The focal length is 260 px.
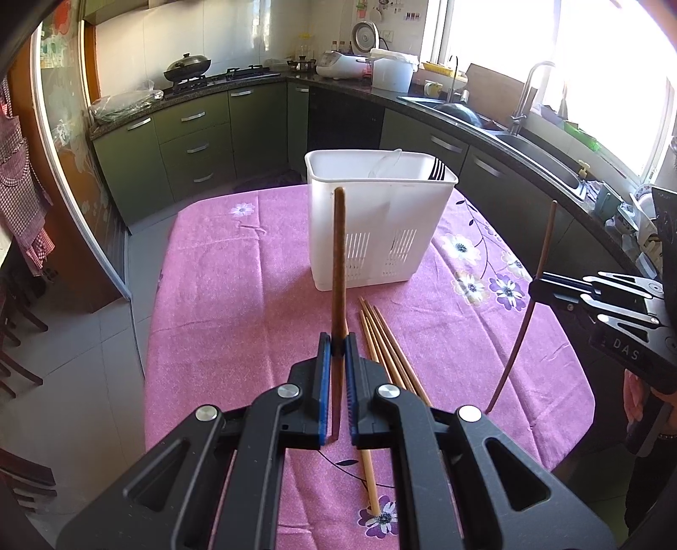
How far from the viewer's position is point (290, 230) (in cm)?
39.2

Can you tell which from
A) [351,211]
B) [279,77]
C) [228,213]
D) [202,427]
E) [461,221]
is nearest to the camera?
[202,427]

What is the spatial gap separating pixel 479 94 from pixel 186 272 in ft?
4.606

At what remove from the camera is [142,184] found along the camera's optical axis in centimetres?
121.3

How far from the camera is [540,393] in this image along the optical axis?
23.5 centimetres

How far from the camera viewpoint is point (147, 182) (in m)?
1.235

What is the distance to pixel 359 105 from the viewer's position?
98.0 centimetres

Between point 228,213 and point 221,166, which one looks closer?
point 228,213

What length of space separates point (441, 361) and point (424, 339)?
3.3cm

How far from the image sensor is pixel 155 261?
4.096 ft

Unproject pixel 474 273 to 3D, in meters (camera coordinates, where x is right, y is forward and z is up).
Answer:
(0.213, 0.361, 0.006)

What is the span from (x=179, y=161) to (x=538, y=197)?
70.33 inches

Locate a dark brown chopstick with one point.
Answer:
(339,262)

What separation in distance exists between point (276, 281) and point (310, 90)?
1.358 metres

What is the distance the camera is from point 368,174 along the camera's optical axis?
0.838 feet

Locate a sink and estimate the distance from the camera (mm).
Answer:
[528,144], 769 mm

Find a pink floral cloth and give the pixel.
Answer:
(237, 279)

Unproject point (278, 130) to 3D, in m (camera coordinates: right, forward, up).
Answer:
(-0.395, 1.558, 1.012)

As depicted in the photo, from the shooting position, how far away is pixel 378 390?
7.9cm

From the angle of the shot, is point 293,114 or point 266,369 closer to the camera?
point 266,369

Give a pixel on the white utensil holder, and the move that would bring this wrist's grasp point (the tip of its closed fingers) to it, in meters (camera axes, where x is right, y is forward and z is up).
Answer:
(380,220), offset (0.043, 0.111, 0.089)
